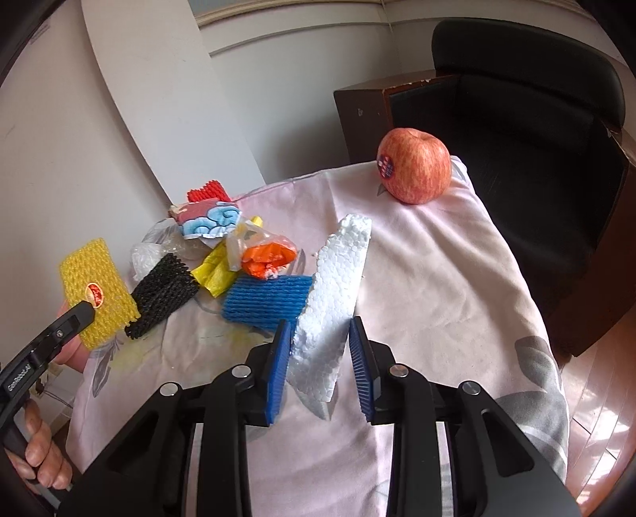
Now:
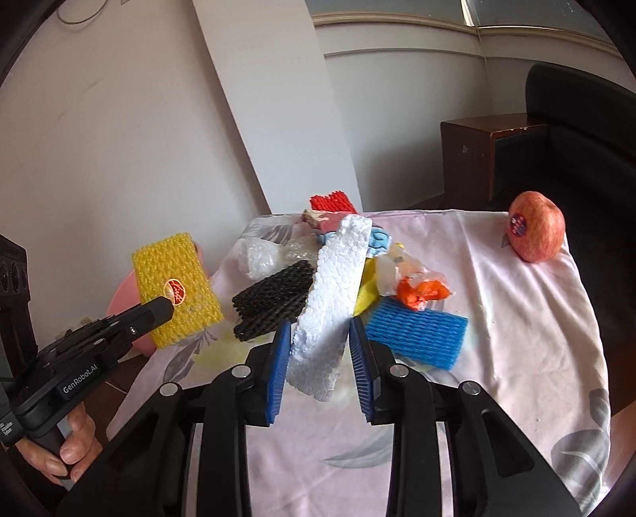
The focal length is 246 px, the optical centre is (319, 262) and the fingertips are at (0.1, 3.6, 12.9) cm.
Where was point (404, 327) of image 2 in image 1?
[255, 299]
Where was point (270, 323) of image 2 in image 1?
[148, 318]
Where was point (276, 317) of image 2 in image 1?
[151, 311]
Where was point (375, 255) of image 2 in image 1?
[224, 232]
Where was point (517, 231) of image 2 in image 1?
[385, 173]
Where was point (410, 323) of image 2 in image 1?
[261, 293]
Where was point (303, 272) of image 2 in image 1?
[168, 264]
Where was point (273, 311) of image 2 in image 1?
[147, 305]
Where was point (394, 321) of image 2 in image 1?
[247, 294]
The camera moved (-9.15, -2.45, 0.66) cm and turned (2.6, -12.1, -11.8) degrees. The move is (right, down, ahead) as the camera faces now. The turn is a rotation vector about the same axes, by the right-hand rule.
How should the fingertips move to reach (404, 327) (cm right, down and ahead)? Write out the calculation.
In image 1: (255, 299)
Lens distortion: too large to triangulate
Depth ≈ 20.1 cm
Right of the camera ≈ 7.5 cm
Down from the camera ≈ 5.7 cm
Offset = (right, down, depth) - fingertips = (7.5, 5.7, 20.1) - (0.1, 3.6, 12.9) = (7.4, 2.1, 7.2) cm
If I closed now, would that point be between the fingertips? no
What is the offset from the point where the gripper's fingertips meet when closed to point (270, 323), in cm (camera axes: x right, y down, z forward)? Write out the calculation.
In image 1: (148, 318)
Lens distortion: too large to triangulate
Depth ≈ 22.6 cm
Right of the camera ≈ -4.6 cm
Down from the camera ≈ 5.9 cm
Offset = (right, down, depth) - fingertips = (-4.6, 5.9, 22.6) - (0.1, 3.6, 12.9) = (-4.7, 2.3, 9.7) cm
If I closed now, would that point be between the fingertips? no
